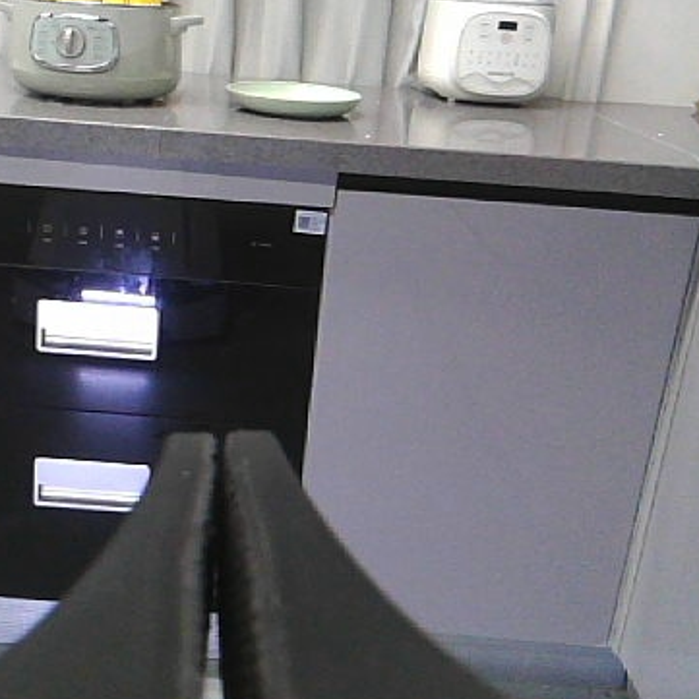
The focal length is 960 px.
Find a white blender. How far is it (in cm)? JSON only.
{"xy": [488, 22], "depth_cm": 154.4}
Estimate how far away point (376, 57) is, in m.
1.770
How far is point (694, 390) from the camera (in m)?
1.210
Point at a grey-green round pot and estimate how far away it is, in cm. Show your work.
Position in the image: (90, 51)
Edge pixels: (10, 44), (178, 54)
Size in the image = sqrt((178 - 10)**2 + (54 - 44)**2) = 168 px
Actual size ~ 23.1 cm
Distance from the camera = focal length * actual size / size in the image = 960 * 23.1 / 168 = 132.0 cm
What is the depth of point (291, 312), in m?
1.272
